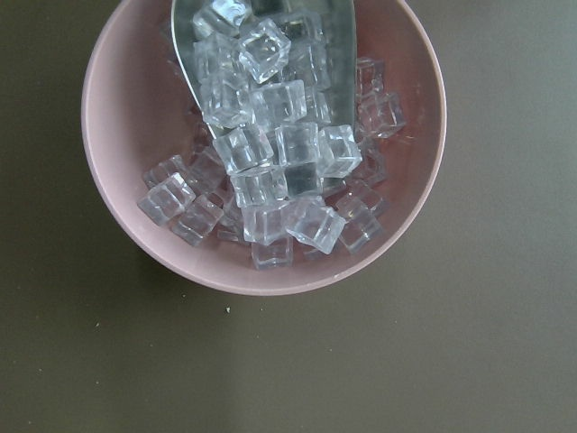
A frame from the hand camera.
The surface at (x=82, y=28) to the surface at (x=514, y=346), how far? Roughly 418 millimetres.
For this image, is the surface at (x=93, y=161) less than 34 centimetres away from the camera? Yes.
